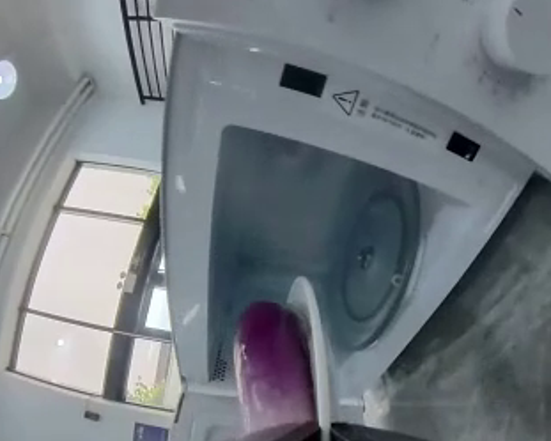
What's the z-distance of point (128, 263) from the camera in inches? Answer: 148.7
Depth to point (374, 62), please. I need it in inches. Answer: 4.9
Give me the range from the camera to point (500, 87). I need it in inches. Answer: 4.4
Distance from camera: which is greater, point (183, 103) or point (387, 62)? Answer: point (183, 103)
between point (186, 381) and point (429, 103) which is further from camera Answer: point (186, 381)
